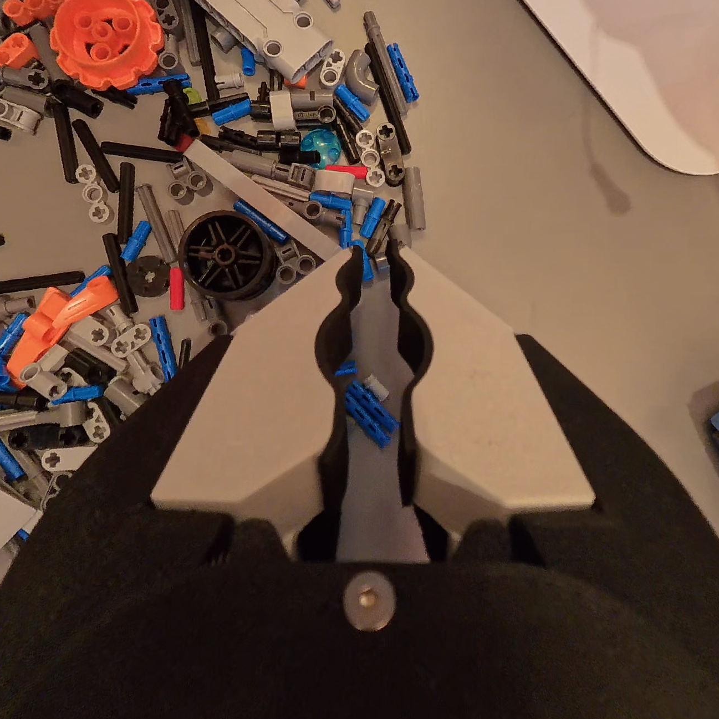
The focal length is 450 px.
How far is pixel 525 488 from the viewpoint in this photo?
68mm

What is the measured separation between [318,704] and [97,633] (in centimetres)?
2.4

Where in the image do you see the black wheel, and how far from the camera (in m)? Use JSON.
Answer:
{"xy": [225, 261], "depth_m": 0.156}

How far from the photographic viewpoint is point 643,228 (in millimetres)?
169

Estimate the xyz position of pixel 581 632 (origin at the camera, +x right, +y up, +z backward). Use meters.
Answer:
(0.024, -0.028, -0.052)

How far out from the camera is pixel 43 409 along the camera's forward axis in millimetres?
166

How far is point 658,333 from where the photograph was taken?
17.2 centimetres

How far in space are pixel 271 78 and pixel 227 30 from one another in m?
0.023

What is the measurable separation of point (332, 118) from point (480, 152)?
0.198 ft

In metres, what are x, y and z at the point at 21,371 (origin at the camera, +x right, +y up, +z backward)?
(-0.116, -0.001, -0.162)

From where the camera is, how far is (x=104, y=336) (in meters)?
0.168

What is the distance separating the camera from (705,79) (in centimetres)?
16.1

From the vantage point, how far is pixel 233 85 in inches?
6.37

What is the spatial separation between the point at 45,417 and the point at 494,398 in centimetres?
15.7

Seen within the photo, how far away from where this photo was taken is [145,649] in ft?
0.170
